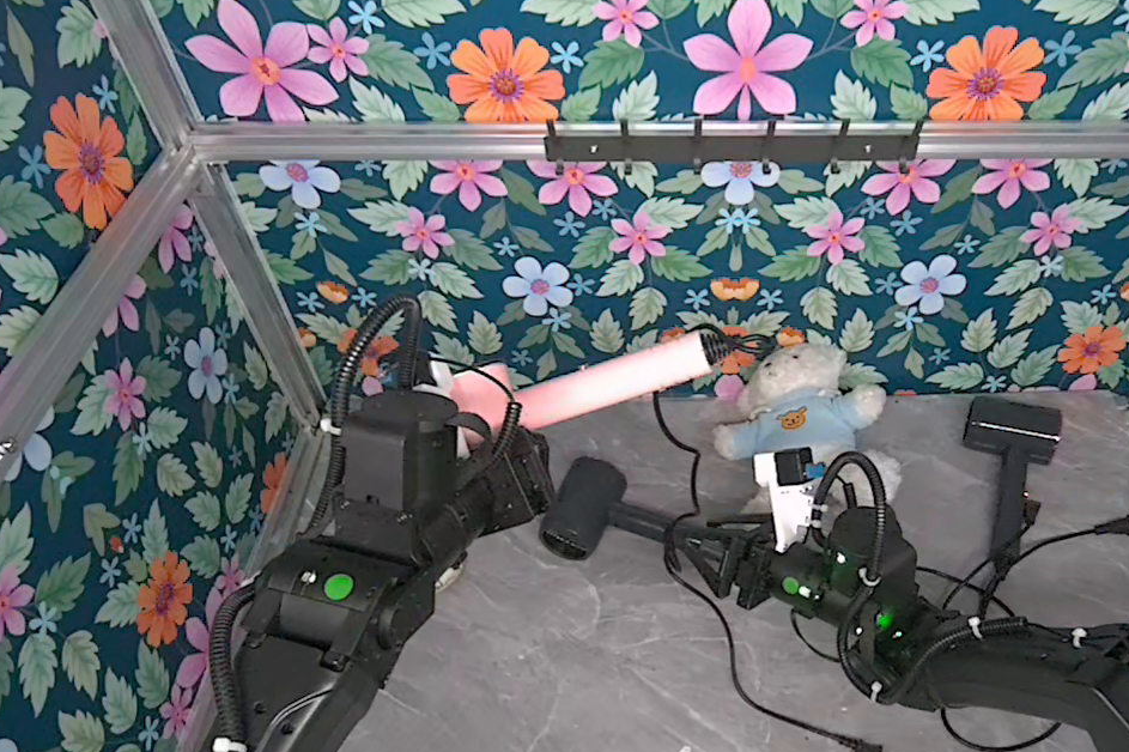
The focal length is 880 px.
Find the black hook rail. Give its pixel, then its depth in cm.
(629, 147), 94.1 cm
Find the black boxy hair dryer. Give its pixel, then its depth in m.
(1024, 431), 1.122 m
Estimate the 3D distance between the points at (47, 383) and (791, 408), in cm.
76.3
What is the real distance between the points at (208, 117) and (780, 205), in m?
0.633
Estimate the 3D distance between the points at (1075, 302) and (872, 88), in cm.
42.3
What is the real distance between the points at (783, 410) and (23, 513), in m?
0.788
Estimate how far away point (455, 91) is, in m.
0.921
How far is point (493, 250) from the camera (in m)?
1.080
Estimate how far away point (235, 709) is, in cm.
44.7
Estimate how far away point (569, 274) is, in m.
1.103
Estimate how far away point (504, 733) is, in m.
0.925
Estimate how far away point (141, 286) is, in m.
0.910
